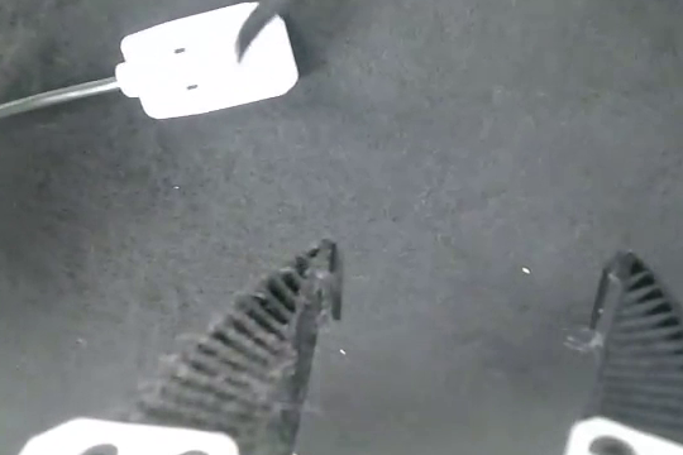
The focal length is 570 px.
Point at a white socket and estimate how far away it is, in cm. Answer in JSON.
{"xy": [208, 62], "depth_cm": 18.3}
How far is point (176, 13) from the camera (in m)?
0.195
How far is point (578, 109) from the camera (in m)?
0.201
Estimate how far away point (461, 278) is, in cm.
23.1
